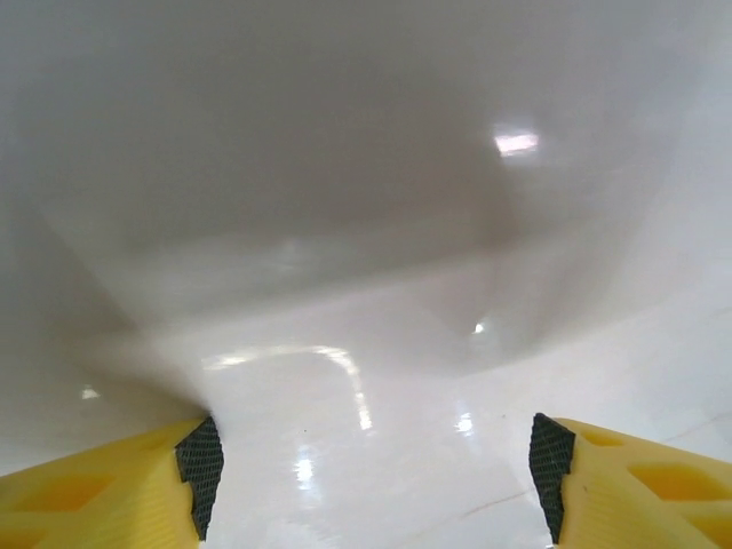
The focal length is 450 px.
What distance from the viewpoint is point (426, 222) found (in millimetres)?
70

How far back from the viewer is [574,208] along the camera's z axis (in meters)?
0.076

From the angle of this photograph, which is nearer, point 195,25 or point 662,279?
point 195,25

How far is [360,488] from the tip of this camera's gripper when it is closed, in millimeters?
40

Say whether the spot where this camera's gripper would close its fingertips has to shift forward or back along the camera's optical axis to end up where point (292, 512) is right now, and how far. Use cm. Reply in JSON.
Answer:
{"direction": "forward", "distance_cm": 3.2}

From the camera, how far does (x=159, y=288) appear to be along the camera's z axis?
67 mm

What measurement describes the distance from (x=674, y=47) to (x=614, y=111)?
10 millimetres

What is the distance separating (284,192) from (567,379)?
0.088 m

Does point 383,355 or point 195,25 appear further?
point 383,355

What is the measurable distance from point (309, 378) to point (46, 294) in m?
0.046

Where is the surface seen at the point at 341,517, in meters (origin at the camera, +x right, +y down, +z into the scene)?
(-0.008, 0.073, 0.134)

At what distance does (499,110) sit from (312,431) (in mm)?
76

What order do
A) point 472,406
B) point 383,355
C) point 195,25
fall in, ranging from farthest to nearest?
1. point 472,406
2. point 383,355
3. point 195,25

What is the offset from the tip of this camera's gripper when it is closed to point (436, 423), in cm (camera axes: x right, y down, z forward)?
(1.6, 0.2, 1.7)

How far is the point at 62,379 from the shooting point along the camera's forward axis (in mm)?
74

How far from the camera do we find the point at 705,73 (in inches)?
2.54

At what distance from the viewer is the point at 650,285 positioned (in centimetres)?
9.4

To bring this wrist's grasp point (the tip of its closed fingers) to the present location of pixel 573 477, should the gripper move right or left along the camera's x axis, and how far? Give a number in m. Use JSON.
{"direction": "right", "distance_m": 0.033}

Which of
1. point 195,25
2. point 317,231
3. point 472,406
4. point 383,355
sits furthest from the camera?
point 472,406

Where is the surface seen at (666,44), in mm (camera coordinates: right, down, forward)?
(41, -31, 60)

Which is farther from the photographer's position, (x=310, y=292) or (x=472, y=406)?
(x=472, y=406)

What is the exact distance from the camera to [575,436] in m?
0.078

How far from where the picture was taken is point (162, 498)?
7.1cm

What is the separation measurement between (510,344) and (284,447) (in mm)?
56

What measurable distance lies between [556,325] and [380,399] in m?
0.041

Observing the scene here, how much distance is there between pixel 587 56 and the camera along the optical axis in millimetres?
59

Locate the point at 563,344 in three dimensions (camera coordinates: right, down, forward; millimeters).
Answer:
(44, 16, 101)
